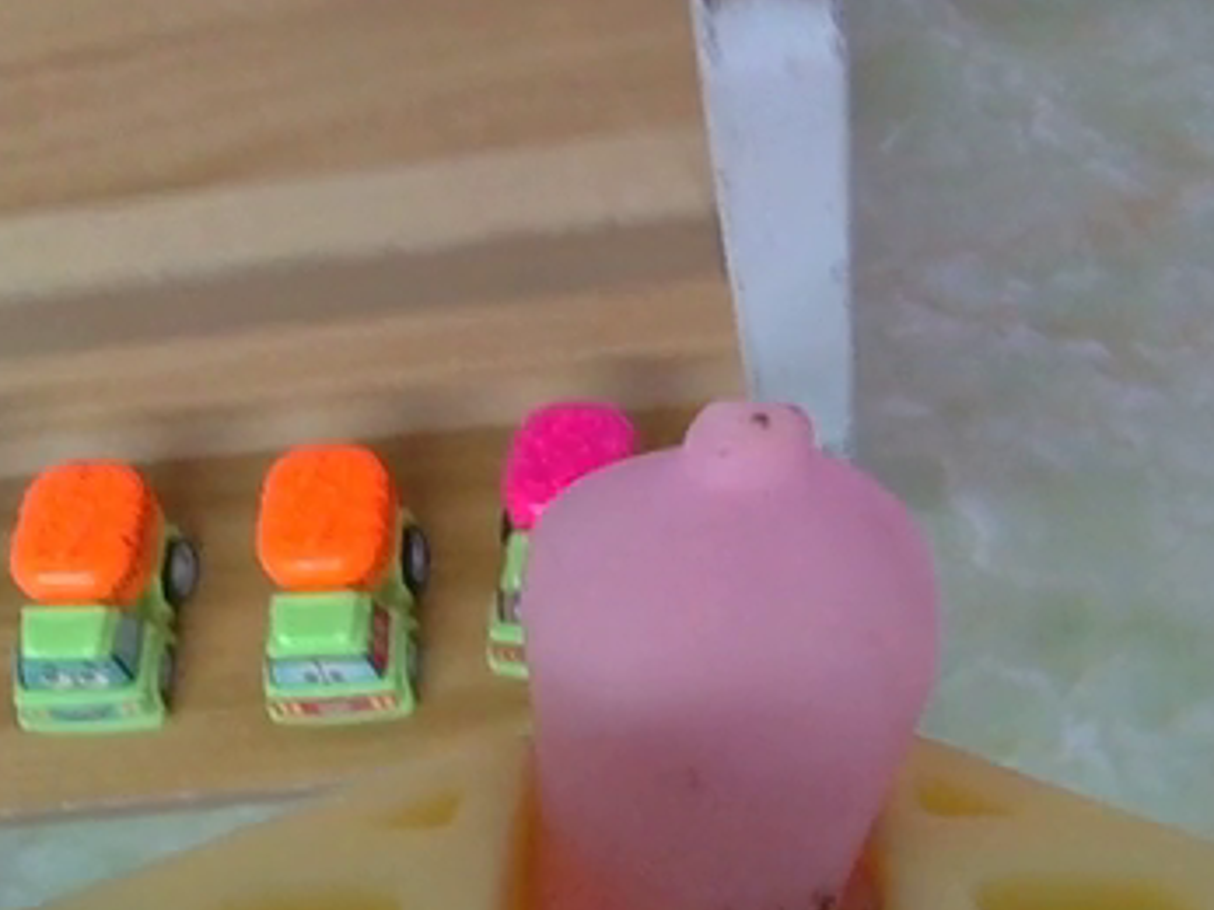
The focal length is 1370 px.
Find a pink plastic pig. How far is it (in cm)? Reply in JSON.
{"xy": [729, 596], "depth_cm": 7.6}
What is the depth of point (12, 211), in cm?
13.9
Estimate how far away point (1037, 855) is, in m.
0.071
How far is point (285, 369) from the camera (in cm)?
33.2
